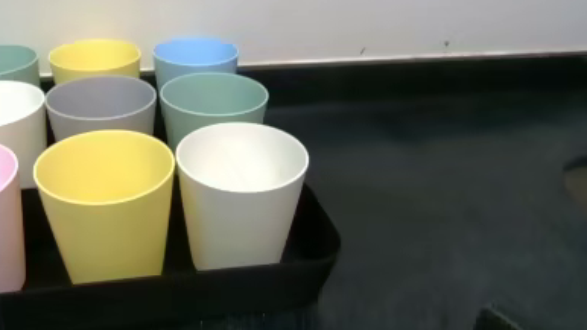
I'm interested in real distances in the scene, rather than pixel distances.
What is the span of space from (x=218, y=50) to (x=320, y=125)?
0.130 m

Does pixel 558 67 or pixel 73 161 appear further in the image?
pixel 558 67

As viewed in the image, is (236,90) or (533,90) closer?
(236,90)

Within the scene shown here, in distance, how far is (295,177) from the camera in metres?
0.255

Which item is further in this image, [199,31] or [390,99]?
[390,99]

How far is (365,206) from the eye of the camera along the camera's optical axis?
40.1cm

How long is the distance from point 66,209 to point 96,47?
0.259 meters

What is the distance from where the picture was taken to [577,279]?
35.8 cm

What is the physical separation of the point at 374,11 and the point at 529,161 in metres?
0.208

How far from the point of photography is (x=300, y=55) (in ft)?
1.746

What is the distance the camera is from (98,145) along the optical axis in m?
0.269

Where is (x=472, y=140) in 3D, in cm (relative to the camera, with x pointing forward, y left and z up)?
(52.7, -17.4, 2.4)

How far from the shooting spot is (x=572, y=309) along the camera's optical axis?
333mm

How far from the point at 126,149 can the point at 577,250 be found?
0.322m

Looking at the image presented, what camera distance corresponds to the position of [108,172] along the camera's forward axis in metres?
0.276

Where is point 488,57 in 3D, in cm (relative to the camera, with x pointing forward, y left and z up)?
(61.0, -21.9, 12.3)

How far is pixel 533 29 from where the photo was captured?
2.032 feet
